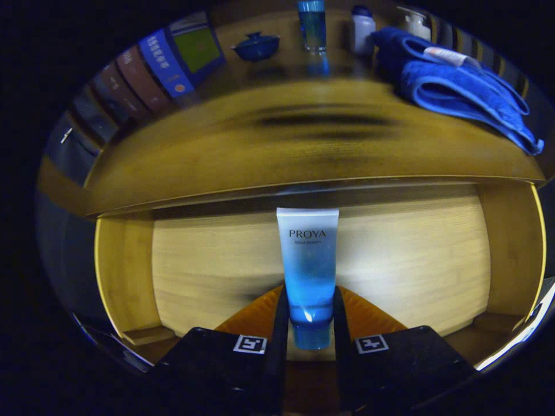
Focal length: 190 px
Along the camera's viewing axis, the open drawer at <198, 266> is 20 centimetres out.
The image puts the spot at pixel <311, 344> at a depth of 10 centimetres.
In camera coordinates, the spot at pixel <308, 202> has a depth of 19 centimetres.
